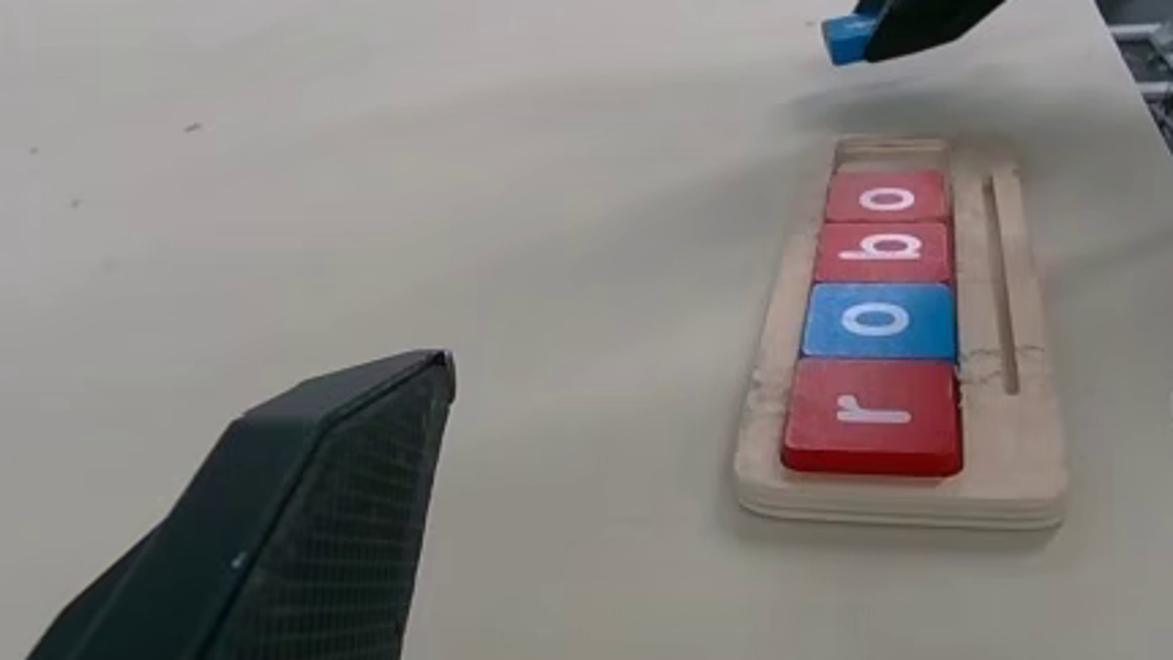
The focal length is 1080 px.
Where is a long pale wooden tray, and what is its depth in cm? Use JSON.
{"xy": [1007, 486], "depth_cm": 18.7}
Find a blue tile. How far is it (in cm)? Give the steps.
Location: (852, 320)
Opposite edges: (808, 321), (953, 321)
Size in pixels = 953 - 808 = 145 px
True size ≈ 3.1 cm
Distance = focal length × true size / size in pixels = 1080 × 3.1 / 145 = 23.1 cm
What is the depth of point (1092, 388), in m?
0.220
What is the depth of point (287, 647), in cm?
6.6
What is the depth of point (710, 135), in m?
0.348
